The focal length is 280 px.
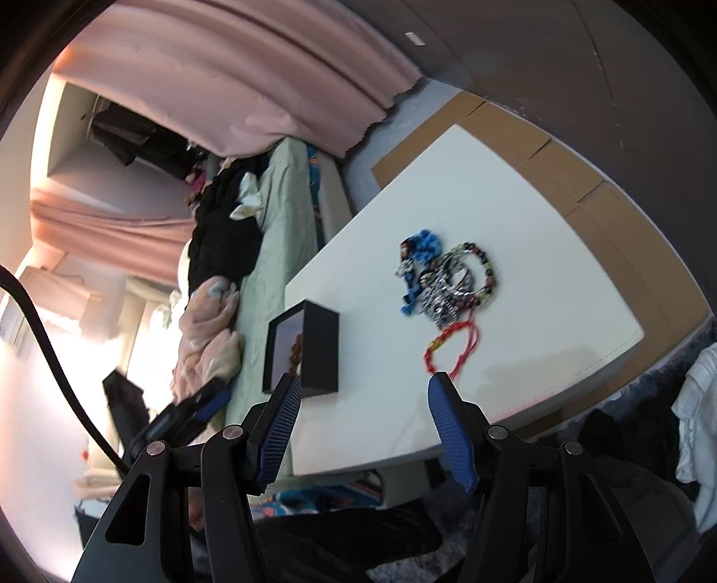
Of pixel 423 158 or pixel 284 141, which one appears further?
pixel 284 141

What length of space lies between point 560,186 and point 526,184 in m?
0.573

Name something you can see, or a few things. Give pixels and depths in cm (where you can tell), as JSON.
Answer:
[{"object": "red cord bracelet", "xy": [453, 348]}, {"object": "box", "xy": [321, 345], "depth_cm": 34.5}]

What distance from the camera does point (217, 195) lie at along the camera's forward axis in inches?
45.58

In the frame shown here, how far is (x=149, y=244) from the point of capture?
1.722 metres

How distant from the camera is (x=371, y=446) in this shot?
268 millimetres

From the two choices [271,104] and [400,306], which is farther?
[271,104]

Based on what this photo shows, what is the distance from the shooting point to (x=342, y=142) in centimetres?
141.4

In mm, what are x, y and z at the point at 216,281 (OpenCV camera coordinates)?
(-445, -81, 760)

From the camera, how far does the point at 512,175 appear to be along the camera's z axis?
0.767 feet

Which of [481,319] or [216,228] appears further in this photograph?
[216,228]

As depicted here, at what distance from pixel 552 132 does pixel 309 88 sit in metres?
1.200

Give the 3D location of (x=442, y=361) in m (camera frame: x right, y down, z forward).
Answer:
(0.074, 0.049, 0.246)

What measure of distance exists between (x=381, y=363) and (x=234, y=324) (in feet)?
1.932

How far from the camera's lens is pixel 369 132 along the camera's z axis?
4.990 ft

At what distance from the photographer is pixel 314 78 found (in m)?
1.068

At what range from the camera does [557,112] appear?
18.41 inches

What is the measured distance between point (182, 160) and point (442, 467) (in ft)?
8.460
